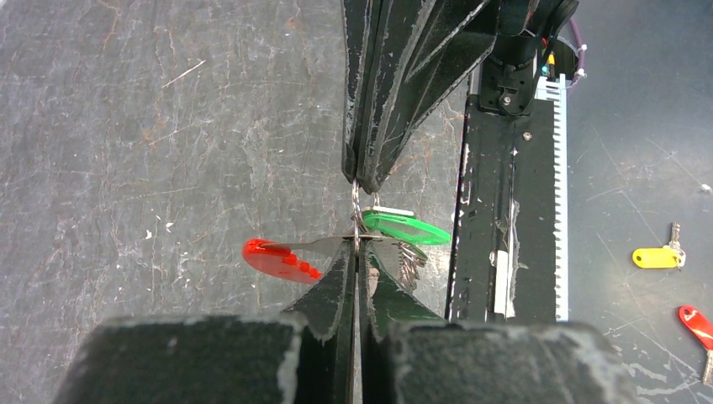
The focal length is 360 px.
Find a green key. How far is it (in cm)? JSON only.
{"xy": [397, 222], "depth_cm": 14.2}
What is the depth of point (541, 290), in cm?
39.8
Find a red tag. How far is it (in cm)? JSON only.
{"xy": [271, 256], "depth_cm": 16.8}
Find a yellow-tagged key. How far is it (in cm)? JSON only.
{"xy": [652, 258], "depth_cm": 40.6}
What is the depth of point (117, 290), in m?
0.400
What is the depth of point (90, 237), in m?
0.420
